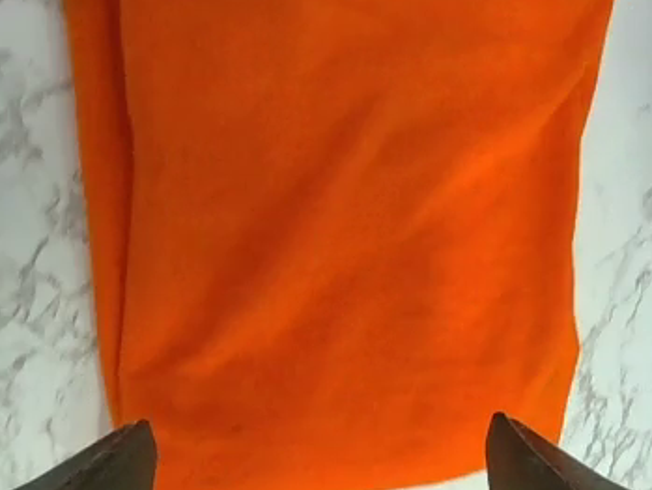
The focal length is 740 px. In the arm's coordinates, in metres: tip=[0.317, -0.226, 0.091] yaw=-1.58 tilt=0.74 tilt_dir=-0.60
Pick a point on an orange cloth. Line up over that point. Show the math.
Orange cloth: at (337, 88)
Spot straight below the gripper: (213, 356)
Gap right in the image ~ 0.035 m
Gap up in the image ~ 0.071 m
Image right, in the arm's axes = (cos(yaw), sin(yaw)) = (cos(-1.58), sin(-1.58)) = (-0.009, -1.000)
Image up, in the arm's axes = (-sin(yaw), cos(yaw)) = (1.000, -0.009)
Move = gap right * image right + gap up * image up = 0.035 * (-0.009, -1.000) + 0.071 * (1.000, -0.009) = (0.071, -0.036) m
Goal = tip + move = (0.317, -0.226) + (0.071, -0.036) = (0.388, -0.262) m
Distance to move = sqrt(0.071**2 + (-0.036)**2) = 0.080 m
Already lined up (within 0.02 m)? 0.080 >= 0.02, so no
